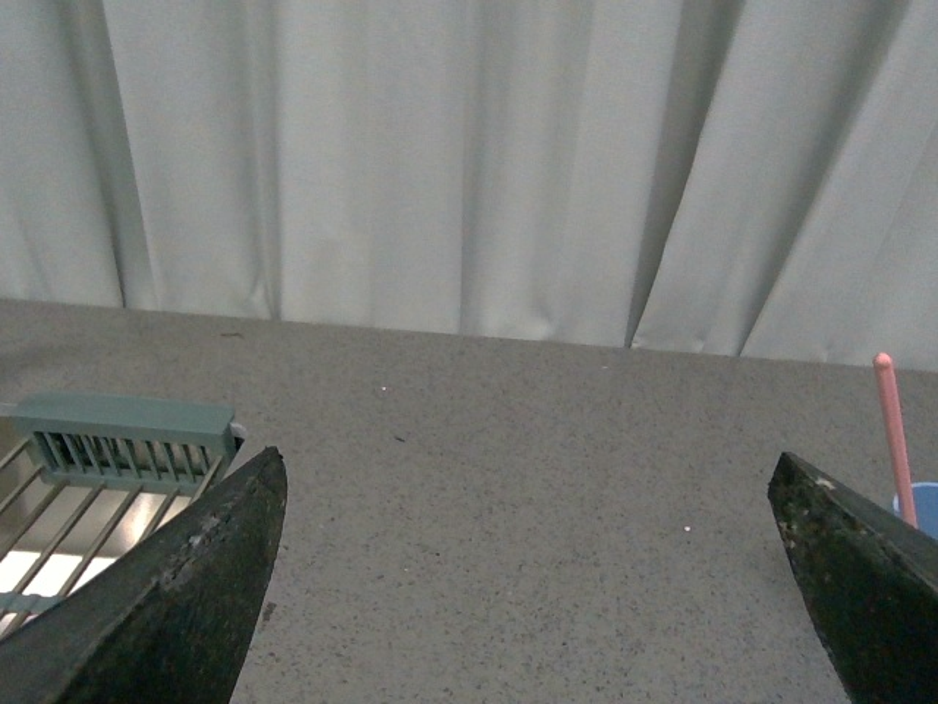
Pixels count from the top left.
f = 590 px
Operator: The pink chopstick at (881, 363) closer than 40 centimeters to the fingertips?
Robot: Yes
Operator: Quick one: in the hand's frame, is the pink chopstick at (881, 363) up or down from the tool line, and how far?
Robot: 7.4 centimeters down
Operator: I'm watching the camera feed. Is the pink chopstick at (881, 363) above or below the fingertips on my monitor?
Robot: Above
